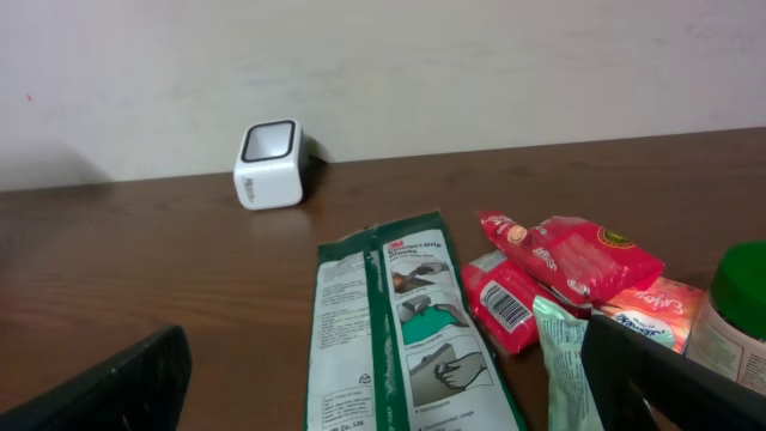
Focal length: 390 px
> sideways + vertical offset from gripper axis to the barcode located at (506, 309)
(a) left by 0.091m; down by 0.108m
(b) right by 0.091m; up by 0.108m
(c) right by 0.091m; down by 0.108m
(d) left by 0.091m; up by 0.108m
(c)
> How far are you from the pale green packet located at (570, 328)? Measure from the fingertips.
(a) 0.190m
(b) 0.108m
(a)
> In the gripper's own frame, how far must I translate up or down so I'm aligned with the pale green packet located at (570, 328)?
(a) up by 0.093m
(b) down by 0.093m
(b)
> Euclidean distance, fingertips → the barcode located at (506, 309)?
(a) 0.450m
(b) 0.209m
(b)
